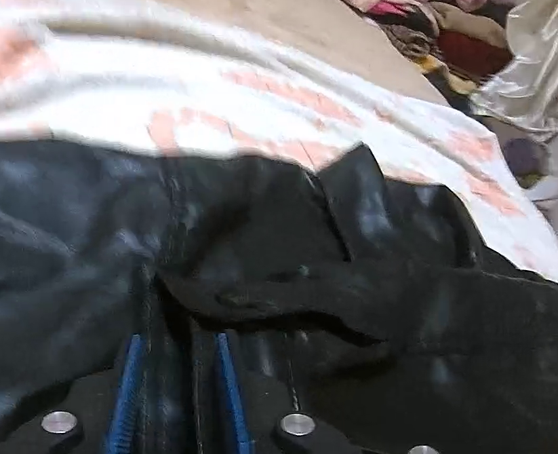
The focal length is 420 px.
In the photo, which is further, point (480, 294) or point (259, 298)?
point (480, 294)

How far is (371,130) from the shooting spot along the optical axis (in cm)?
51.0

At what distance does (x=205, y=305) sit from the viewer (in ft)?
0.550

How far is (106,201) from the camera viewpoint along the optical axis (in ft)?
0.627

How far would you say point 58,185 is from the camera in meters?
0.185

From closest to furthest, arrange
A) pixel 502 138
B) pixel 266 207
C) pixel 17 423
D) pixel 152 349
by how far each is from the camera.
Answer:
1. pixel 17 423
2. pixel 152 349
3. pixel 266 207
4. pixel 502 138

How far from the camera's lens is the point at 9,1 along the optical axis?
13.65 inches

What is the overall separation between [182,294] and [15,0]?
0.420 meters

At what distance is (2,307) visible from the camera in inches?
5.15

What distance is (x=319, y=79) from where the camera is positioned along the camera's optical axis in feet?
1.787

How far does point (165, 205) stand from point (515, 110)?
6.162ft

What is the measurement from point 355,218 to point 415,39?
4.853ft

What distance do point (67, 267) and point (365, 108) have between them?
487mm

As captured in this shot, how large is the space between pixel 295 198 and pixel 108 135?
0.462 ft

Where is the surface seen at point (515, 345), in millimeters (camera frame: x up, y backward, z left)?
(-84, -274, -186)

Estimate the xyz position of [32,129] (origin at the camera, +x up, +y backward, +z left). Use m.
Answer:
(0.070, -0.243, 0.164)

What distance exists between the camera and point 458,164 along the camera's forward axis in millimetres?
589

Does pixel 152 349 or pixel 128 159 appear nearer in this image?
pixel 152 349

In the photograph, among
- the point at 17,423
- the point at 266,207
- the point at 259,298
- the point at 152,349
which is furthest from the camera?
the point at 266,207

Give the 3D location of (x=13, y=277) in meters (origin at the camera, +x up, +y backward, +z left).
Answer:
(-0.020, -0.143, 0.106)

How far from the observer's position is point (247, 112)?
0.394m

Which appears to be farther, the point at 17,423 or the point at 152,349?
the point at 152,349

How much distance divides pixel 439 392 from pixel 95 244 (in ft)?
0.666
